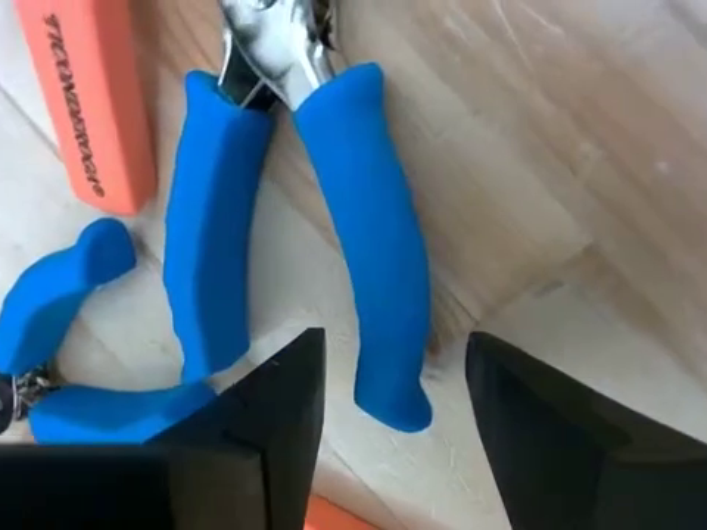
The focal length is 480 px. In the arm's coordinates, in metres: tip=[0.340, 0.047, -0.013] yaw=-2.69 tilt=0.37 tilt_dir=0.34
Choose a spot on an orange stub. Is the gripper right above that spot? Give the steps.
Orange stub: at (78, 30)
Going straight down, the gripper lands at: (398, 347)
Offset right in the image ≈ -0.064 m
Offset up in the image ≈ 0.068 m
Image right, in the arm's axes = (cos(yaw), sin(yaw)) = (cos(-2.69), sin(-2.69)) = (-0.900, -0.436)
Image up, in the arm's axes = (-sin(yaw), cos(yaw)) = (0.436, -0.900)
Move = offset right × image right + offset up × image up = -0.064 × (-0.900, -0.436) + 0.068 × (0.436, -0.900) = (0.087, -0.033) m
Target = tip + move = (0.340, 0.047) + (0.087, -0.033) = (0.427, 0.014) m
Distance to move = √(0.087² + (-0.033)²) = 0.093 m
Lined up (within 0.02 m)? 0.093 ≥ 0.02, so no
